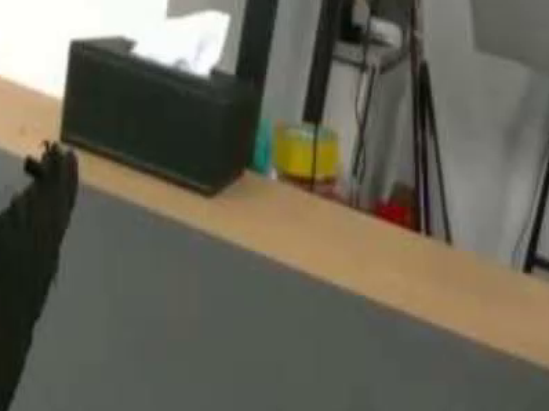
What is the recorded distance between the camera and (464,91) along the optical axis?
10.195 ft

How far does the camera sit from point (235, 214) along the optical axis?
29.04 inches

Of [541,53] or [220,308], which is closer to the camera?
[220,308]

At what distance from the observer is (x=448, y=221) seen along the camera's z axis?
3.174 meters

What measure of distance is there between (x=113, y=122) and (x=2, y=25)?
32.9cm

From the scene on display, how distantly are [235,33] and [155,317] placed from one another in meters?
0.691

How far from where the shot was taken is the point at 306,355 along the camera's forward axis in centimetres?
52.3

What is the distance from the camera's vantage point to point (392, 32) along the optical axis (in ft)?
8.269

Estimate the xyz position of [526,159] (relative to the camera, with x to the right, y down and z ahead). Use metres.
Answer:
(1.169, -0.157, 3.052)

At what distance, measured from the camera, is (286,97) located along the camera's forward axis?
54.46 inches

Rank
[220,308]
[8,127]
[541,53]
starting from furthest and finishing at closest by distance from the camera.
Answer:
[541,53]
[8,127]
[220,308]

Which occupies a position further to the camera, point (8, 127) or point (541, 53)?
point (541, 53)

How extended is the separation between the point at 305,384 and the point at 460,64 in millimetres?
2802

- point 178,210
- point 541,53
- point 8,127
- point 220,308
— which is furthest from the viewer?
point 541,53

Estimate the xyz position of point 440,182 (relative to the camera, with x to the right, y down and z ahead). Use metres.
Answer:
(0.785, -0.076, 3.121)

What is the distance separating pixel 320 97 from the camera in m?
1.571

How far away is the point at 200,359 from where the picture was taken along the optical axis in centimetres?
48.2

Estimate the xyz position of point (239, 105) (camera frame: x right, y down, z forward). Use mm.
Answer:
(-39, -86, 782)

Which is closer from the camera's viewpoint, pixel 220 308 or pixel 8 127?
pixel 220 308

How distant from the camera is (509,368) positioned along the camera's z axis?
0.580 metres

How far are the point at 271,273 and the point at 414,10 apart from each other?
2.334 meters

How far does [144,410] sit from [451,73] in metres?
2.898

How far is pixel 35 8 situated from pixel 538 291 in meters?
0.740
